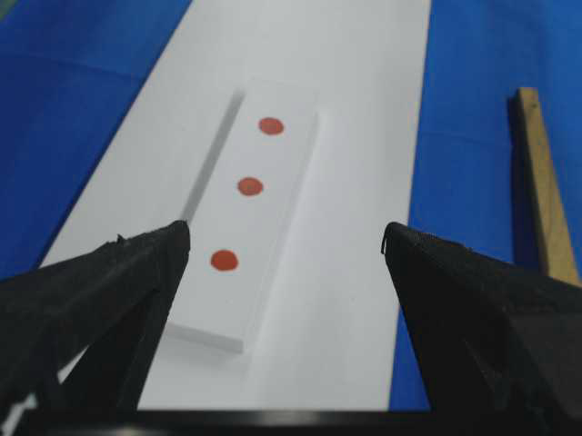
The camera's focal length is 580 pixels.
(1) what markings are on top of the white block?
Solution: Three reddish-orange dots in a row
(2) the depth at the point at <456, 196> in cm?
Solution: The point at <456, 196> sits about 42.1 cm away.
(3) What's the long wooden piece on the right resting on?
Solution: It looks to be lying on the blue surface.
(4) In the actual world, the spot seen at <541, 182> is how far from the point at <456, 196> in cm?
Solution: 6.4 cm
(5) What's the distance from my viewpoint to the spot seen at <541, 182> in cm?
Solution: The camera is 42.2 cm from the spot seen at <541, 182>.
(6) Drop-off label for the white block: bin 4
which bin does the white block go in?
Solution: The white block goes in bin 4.
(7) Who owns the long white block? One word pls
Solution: Unknown
